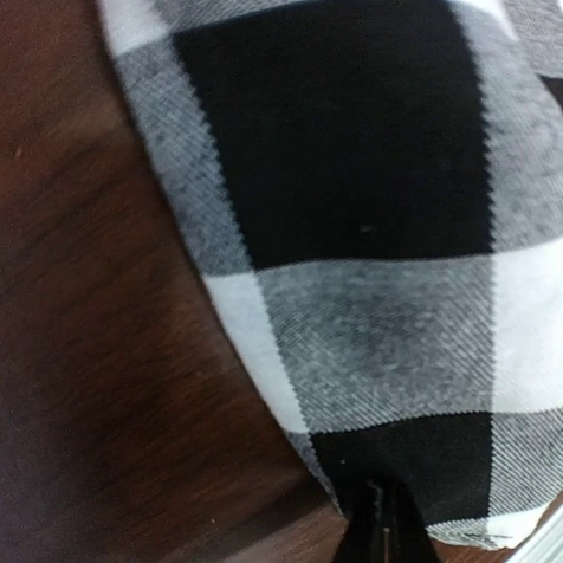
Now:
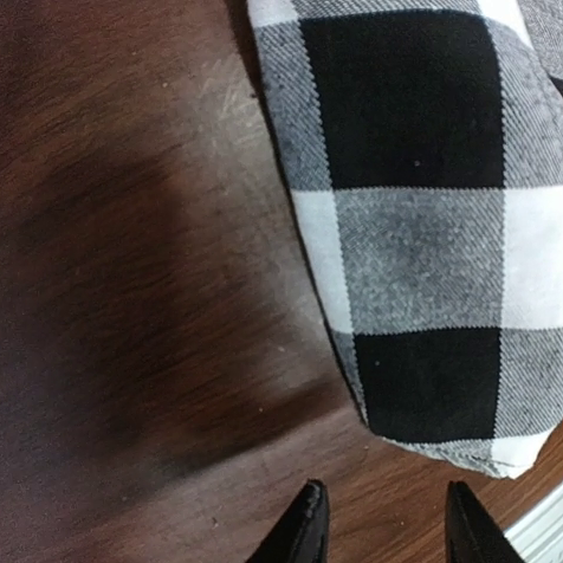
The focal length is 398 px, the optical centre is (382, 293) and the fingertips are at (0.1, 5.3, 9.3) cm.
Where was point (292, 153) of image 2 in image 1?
[192, 227]
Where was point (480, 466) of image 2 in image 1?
[475, 542]
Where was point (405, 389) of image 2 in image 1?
[380, 482]
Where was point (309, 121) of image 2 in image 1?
[206, 181]
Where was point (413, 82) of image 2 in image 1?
[350, 108]
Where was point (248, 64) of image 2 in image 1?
[120, 107]
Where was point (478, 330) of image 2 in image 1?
[464, 416]
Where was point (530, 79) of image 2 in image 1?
[523, 89]
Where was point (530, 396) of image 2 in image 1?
[529, 475]
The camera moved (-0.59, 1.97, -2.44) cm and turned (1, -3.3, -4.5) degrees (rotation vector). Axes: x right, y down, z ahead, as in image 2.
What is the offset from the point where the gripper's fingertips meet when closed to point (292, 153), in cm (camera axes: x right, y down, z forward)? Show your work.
Match in image 1: (192, 227)
Lens distortion: significant, but it mostly cancels in the depth
With the camera's turn undone = (192, 227) rotated by (-1, 3.3, 4.5) degrees = (225, 222)
Shift in y = 222 − 153 = 69 px
Pixels from centre = 222 − 293 = -71 px
Depth = (focal length × move down − pixels from centre × move ahead) / shift = (398 × 1.97 − (-71) × (-2.44)) / 69 = (784.06 − 173.24) / 69 = 610.82 / 69 = 8.9 cm
Right of the camera ≈ -2.1 cm
Down from the camera ≈ -3.3 cm
From the fingertips = (right, down, depth) − fingertips = (-2.1, -3.3, 8.9) − (0.1, 5.3, 9.3) = (-2.2, -8.6, -0.4) cm
If I closed now, would that point be between the fingertips? no
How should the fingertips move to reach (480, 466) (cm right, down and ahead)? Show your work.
Match in image 1: (475, 542)
Lens distortion: too large to triangulate
Estimated depth ≈ 12.2 cm
Right of the camera ≈ 3.3 cm
Down from the camera ≈ 5.8 cm
From the fingertips = (right, down, depth) − fingertips = (3.3, 5.8, 12.2) − (0.1, 5.3, 9.3) = (3.2, 0.5, 2.9) cm
If I closed now, would that point be between the fingertips? no
